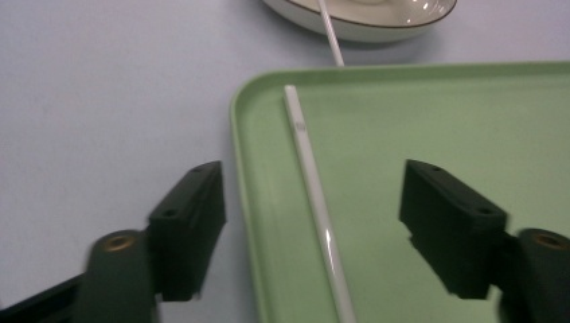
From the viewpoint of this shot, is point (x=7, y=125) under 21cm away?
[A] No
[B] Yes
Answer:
[B]
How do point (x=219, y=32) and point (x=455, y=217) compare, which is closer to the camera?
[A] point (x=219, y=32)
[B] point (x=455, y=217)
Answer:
[B]
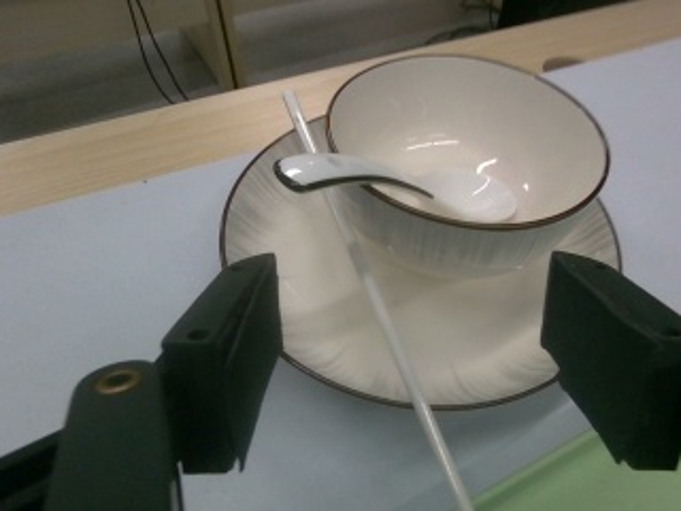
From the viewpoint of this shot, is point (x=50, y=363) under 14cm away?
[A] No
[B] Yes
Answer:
[A]
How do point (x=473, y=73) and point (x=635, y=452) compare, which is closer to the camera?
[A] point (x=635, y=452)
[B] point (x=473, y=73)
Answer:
[A]
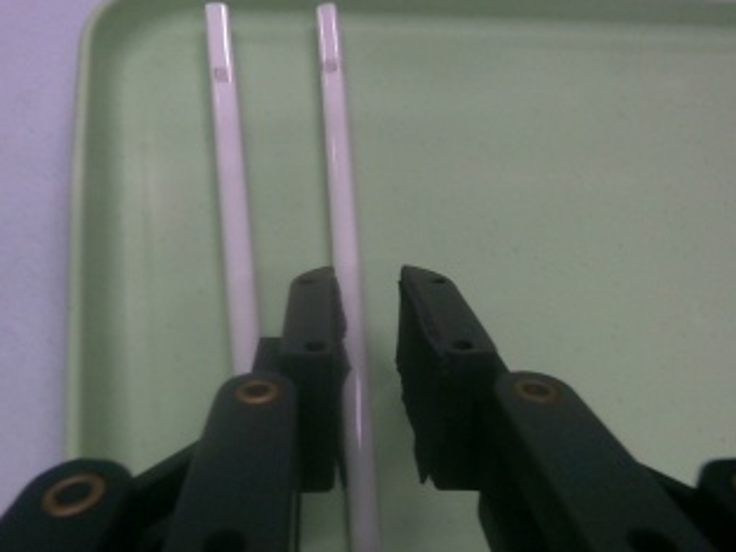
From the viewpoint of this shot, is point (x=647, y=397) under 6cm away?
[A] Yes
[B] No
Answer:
[B]
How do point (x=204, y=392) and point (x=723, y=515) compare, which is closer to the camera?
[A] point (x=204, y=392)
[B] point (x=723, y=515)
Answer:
[B]
